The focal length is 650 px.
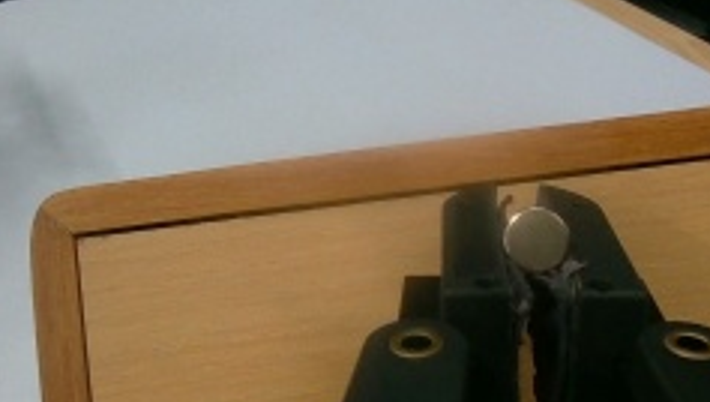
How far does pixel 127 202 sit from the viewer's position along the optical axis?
0.12m

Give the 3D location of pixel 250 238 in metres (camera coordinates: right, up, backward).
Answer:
(-0.018, -0.007, -0.120)

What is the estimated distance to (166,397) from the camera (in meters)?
0.12

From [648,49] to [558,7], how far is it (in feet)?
0.26

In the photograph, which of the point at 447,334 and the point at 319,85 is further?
the point at 319,85

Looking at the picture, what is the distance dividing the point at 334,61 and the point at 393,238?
1.059 feet

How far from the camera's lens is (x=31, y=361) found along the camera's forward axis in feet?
0.92

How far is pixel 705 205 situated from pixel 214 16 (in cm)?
43.1

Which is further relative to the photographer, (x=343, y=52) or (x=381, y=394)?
(x=343, y=52)

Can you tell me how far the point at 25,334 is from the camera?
0.29m

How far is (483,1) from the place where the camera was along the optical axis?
1.531 feet

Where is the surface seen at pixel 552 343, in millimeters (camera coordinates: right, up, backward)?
(25, -18, -78)

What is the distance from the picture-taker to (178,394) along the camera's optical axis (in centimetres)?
11.6

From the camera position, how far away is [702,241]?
0.335ft

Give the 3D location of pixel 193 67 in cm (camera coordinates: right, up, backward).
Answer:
(-10.0, 8.4, -43.3)

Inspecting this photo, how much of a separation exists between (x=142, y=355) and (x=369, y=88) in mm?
299

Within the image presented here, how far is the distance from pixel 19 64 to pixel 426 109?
0.884 feet

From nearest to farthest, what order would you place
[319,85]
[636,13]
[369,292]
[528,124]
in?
1. [369,292]
2. [528,124]
3. [319,85]
4. [636,13]

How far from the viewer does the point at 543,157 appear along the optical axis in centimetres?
11.1

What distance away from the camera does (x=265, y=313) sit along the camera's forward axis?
11.7cm

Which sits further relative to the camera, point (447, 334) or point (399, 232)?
point (399, 232)

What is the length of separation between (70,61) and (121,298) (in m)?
0.37

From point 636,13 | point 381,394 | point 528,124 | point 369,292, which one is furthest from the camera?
point 636,13
